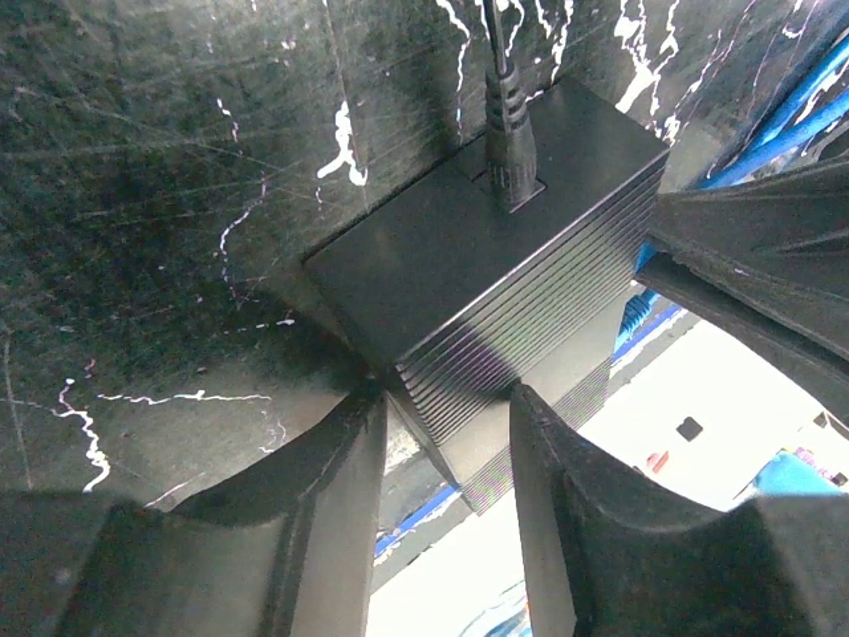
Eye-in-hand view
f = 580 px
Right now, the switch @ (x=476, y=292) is 2.1 inches from the gripper tips.
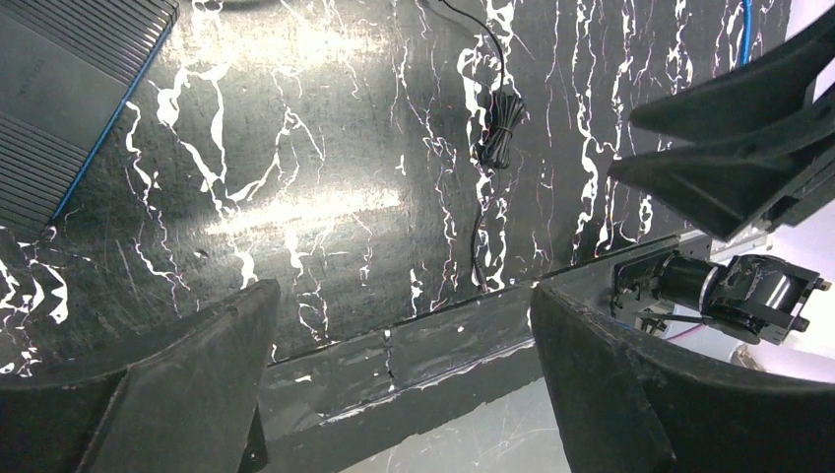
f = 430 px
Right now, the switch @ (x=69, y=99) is 7.6 inches from the gripper tips.
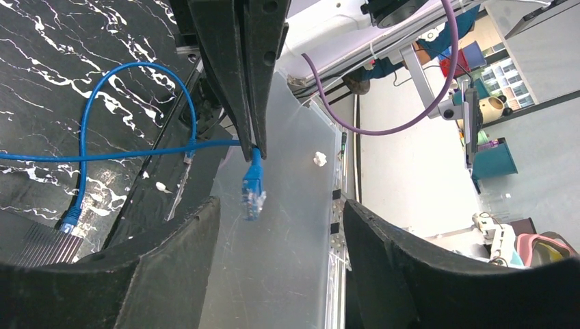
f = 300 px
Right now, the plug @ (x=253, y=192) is 0.6 inches from the gripper tips.
